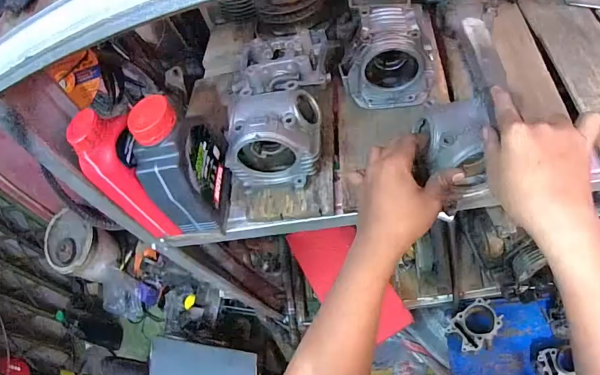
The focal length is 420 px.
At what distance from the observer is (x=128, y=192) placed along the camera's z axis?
0.481 metres

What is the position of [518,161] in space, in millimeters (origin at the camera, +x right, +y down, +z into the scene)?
(177, -23, 305)

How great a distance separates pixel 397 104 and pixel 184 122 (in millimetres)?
301

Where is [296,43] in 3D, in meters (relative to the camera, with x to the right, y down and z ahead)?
(-0.014, -0.211, 0.592)

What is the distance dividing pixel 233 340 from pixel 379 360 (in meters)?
0.596

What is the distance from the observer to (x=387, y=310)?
944mm

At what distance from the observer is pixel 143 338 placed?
1755mm

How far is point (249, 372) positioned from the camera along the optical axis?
1.073 meters

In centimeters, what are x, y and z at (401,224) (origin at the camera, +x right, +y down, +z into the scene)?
(9.8, 3.5, 39.0)

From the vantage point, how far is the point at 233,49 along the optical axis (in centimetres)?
75.8

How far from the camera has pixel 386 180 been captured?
40.8cm

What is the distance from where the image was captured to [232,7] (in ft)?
2.308

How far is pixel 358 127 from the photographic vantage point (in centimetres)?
58.3

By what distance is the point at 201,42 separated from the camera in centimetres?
91.2
